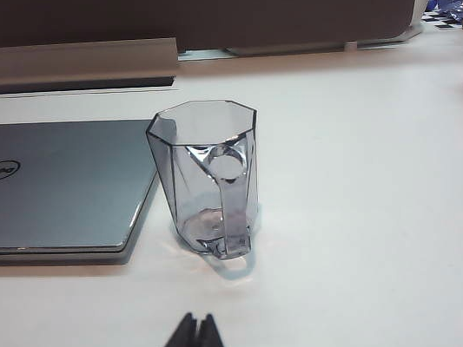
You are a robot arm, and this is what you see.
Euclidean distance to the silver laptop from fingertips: 32 cm
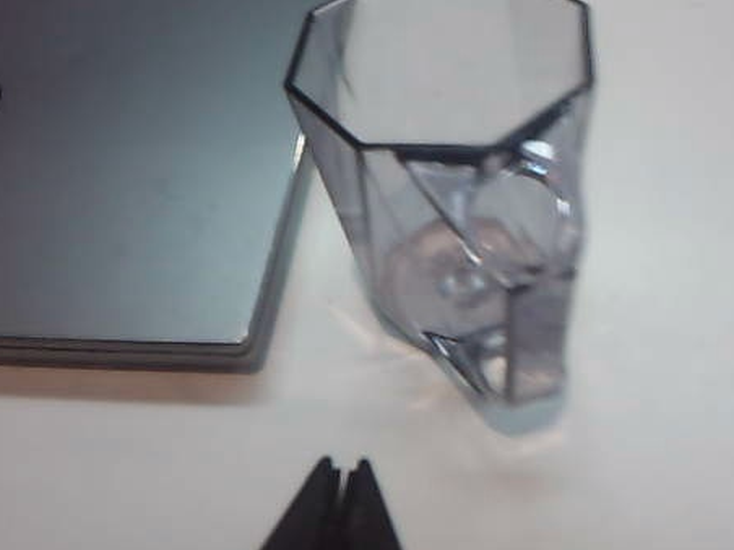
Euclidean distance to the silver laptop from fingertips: 22 cm
